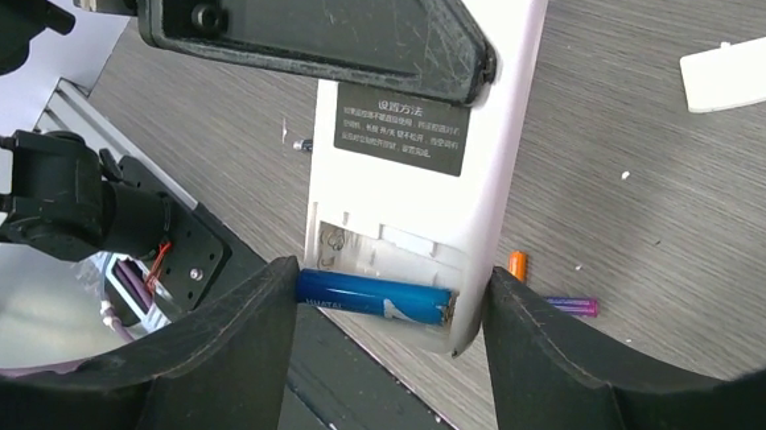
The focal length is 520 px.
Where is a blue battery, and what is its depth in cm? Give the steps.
Position in the image: (330, 290)
Edge pixels: (297, 286), (452, 309)
Span in pixels = sqrt((452 - 297)^2 + (309 - 286)^2) = 157 px
True span: about 4.3 cm
Depth = focal length * true span / span in pixels = 520 * 4.3 / 157 = 14.2 cm
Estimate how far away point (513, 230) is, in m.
0.334
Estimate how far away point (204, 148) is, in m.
0.497
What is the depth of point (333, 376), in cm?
37.6
